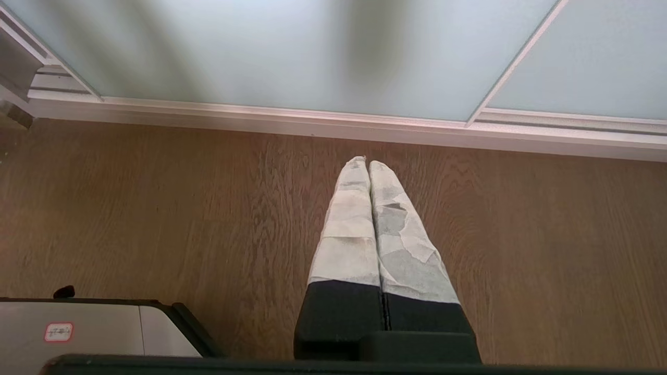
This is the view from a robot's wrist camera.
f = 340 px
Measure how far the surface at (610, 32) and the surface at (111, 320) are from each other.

82.1 cm.

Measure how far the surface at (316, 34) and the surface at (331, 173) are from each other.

33.4 cm.

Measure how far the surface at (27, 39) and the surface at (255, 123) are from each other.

51.0 cm.

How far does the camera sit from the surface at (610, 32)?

51.0 cm.

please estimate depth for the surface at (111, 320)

42.9 cm.

